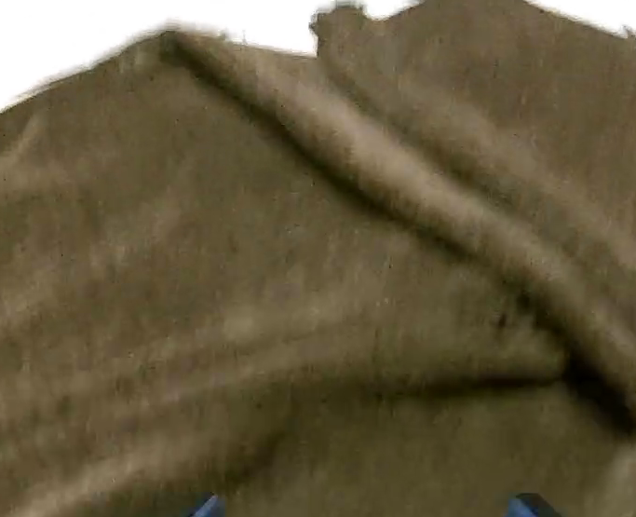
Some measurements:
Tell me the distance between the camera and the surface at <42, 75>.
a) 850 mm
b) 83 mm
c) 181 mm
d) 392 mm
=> d) 392 mm
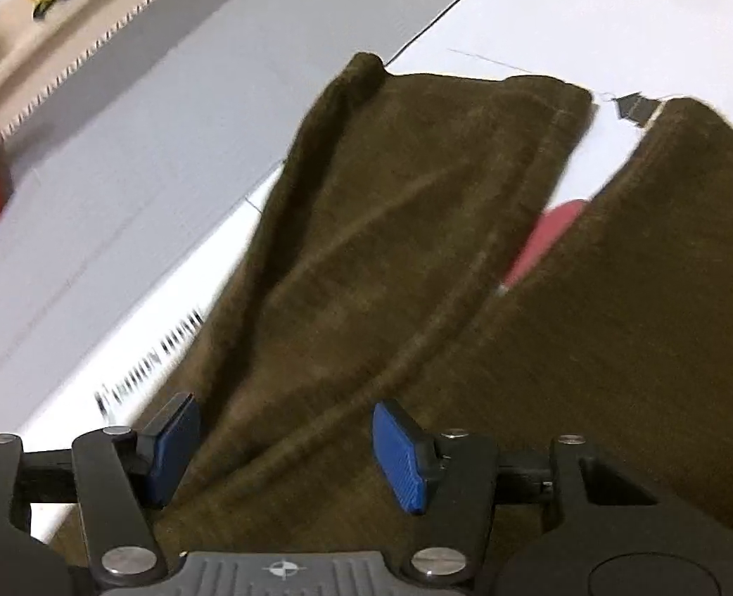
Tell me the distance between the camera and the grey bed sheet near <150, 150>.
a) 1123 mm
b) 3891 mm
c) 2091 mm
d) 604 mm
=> d) 604 mm
